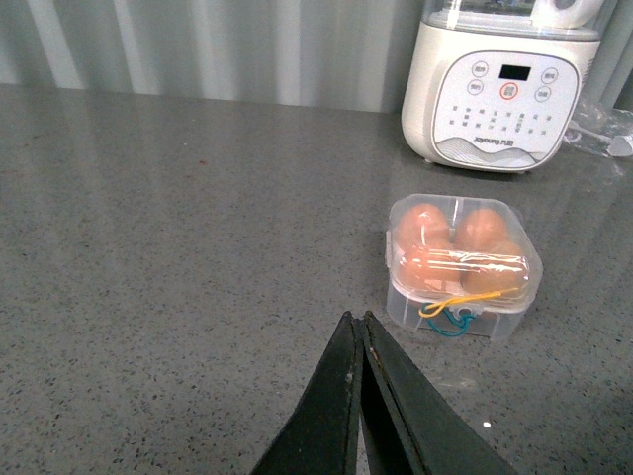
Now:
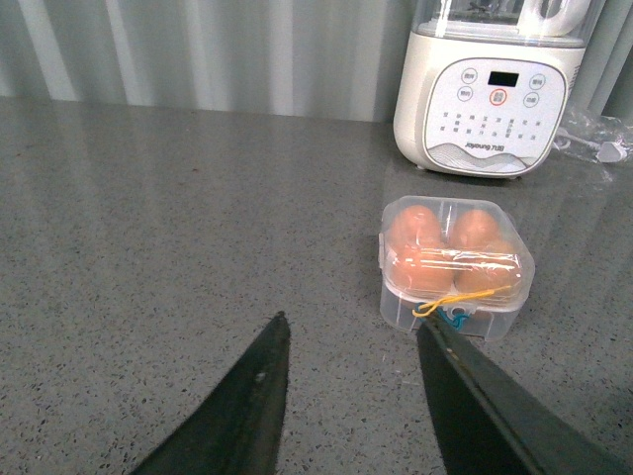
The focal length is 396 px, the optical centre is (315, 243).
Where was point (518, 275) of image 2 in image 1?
[526, 277]
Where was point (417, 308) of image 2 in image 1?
[424, 308]
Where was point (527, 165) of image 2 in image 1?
[537, 160]
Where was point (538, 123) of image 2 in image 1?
[549, 117]
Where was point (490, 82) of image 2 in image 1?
[501, 76]
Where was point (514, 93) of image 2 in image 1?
[526, 87]
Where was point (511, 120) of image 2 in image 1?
[522, 114]
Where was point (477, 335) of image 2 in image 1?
[482, 335]
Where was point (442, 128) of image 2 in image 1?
[451, 121]
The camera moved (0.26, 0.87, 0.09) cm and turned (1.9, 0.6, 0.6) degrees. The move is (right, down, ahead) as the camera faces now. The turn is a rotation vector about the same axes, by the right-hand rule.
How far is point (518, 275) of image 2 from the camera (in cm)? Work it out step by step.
In image 1: (526, 277)
Lens distortion: small
Corrected for the turn = (526, 277) rotated by (-1.9, -0.6, -0.6) degrees = (522, 288)
Shift in y = 288 - 275 = 13 px
Pixels from centre = 288 - 243 = 45 px
Depth = (focal length · move down - pixels from centre · move ahead) / shift = (396 · 0.87 - 45 · 0.09) / 13 = (344.52 - 4.05) / 13 = 340.47 / 13 = 26.2 cm
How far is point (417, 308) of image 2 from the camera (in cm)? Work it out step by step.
In image 1: (424, 308)
Lens distortion: small
Corrected for the turn = (424, 308) rotated by (-1.9, -0.6, -0.6) degrees = (421, 320)
Shift in y = 320 - 308 = 12 px
Pixels from centre = 320 - 243 = 77 px
Depth = (focal length · move down - pixels from centre · move ahead) / shift = (396 · 0.87 - 77 · 0.09) / 12 = (344.52 - 6.93) / 12 = 337.59 / 12 = 28.1 cm
